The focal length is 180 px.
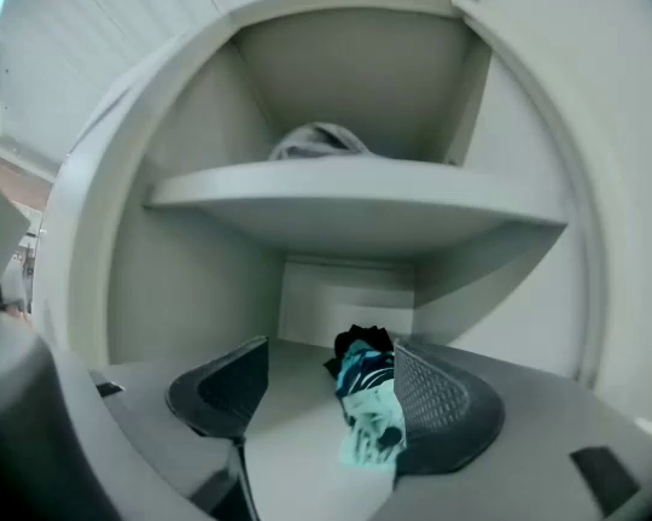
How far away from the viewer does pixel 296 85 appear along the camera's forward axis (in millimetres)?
188

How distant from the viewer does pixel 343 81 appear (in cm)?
17.9

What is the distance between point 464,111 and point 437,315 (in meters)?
0.318

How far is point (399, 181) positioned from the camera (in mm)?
79

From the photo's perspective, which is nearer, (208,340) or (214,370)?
(214,370)

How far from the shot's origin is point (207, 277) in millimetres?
197

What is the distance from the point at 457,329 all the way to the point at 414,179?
0.227 metres

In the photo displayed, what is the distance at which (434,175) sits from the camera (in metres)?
0.076

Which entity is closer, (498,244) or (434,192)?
(434,192)

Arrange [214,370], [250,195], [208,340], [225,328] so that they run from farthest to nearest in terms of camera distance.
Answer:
[225,328], [208,340], [250,195], [214,370]

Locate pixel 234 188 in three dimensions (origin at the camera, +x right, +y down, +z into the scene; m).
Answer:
(-0.054, -0.041, 0.096)

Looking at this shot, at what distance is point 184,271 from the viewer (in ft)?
0.528

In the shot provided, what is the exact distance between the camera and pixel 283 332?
43.9 centimetres

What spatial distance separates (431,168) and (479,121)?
0.178 m

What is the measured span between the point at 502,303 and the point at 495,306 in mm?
12

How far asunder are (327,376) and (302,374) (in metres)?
0.042

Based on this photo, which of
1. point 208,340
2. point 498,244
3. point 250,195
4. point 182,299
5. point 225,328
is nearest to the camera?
point 250,195

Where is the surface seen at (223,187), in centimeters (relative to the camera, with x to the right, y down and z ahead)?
(-6.2, -4.3, 9.7)

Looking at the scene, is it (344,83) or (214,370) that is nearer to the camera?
(214,370)

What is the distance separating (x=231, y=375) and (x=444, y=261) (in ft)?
0.997

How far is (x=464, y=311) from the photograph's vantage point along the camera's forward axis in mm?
192

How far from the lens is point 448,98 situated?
0.169 m

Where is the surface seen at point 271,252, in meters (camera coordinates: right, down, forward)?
(-0.114, -0.016, 0.371)
